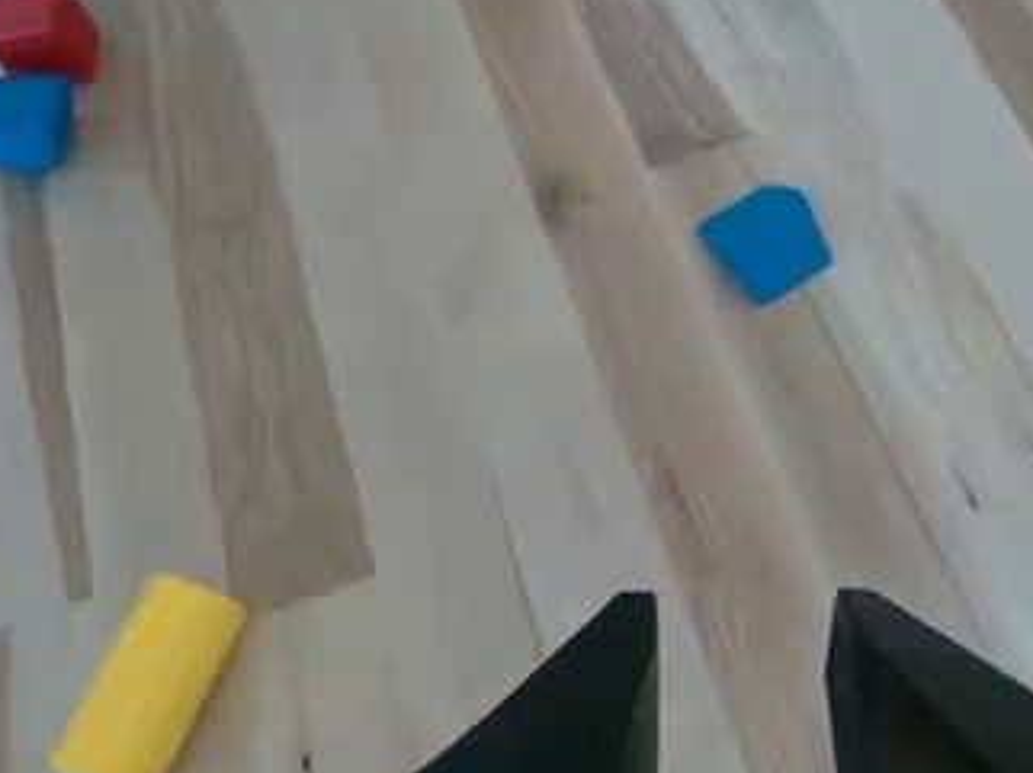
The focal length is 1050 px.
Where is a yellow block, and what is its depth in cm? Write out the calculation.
Position in the image: (152, 691)
Edge pixels: (104, 665), (197, 715)
Apparent size = √((197 - 104)² + (715 - 665)²) = 106 px
Real size ≈ 2.9 cm
Depth = focal length × real size / apparent size = 1050 × 2.9 / 106 = 28.7 cm
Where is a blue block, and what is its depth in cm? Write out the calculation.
Position in the image: (765, 235)
Edge pixels: (725, 270), (812, 215)
Apparent size = √((812 - 725)² + (270 - 215)²) = 103 px
Real size ≈ 3.5 cm
Depth = focal length × real size / apparent size = 1050 × 3.5 / 103 = 35.7 cm
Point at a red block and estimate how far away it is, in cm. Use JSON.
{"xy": [36, 33], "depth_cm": 40.6}
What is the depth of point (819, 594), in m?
0.313
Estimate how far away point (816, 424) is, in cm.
33.5
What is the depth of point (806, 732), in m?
0.297
